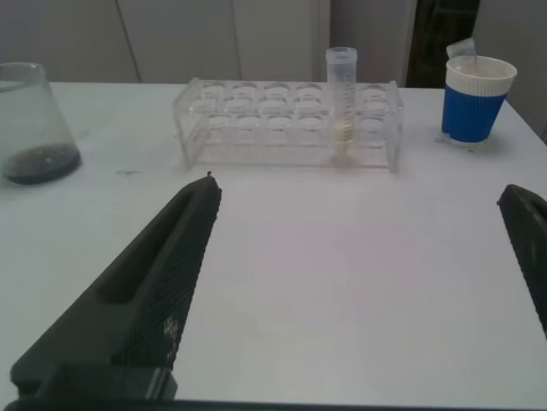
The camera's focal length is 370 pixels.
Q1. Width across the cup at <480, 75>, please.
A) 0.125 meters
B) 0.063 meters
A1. B

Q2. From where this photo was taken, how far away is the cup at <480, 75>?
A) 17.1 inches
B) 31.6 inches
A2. A

